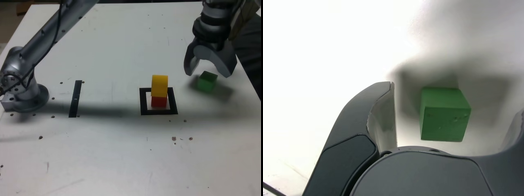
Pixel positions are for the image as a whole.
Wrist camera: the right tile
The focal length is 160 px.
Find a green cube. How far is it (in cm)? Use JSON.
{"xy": [443, 113], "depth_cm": 14.2}
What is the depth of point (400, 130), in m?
0.208
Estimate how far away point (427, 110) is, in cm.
14.2
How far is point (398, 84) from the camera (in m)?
0.176
